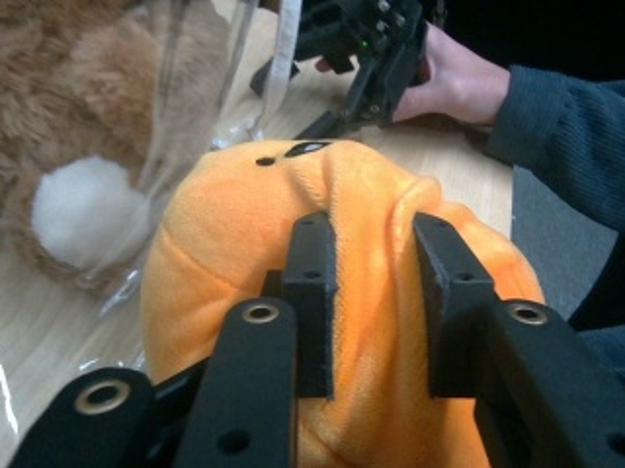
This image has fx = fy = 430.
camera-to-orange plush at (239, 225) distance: 105 millimetres.
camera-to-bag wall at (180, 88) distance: 158 millimetres.
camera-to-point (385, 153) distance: 348 millimetres.
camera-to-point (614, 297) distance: 429 millimetres.
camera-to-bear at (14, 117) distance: 171 millimetres.
